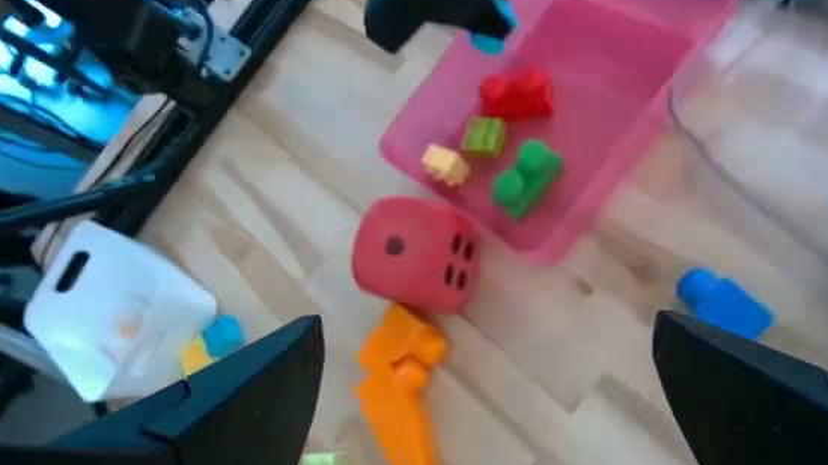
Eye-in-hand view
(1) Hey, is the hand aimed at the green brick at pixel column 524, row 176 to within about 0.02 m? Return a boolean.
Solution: false
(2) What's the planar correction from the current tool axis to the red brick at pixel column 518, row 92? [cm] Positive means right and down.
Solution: [4.5, -4.2]
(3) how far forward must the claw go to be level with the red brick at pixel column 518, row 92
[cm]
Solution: 36.2
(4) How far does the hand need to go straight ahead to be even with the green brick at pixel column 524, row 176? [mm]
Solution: 315
